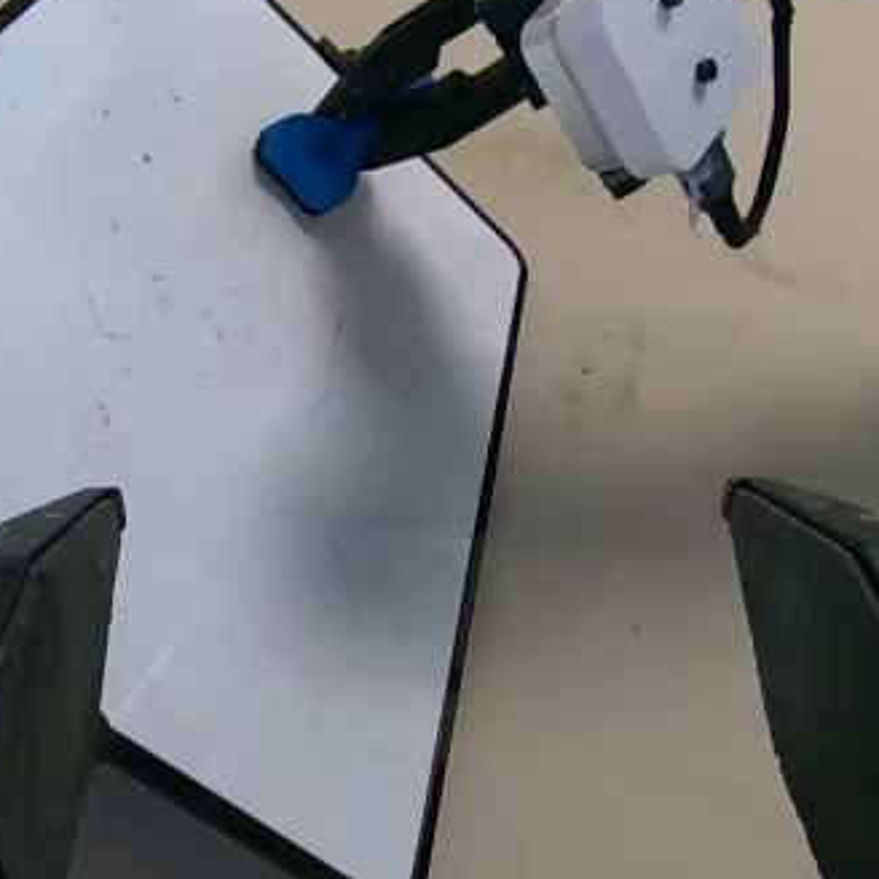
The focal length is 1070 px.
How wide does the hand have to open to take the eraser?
Roughly 3.5 cm.
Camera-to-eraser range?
Roughly 33.6 cm.
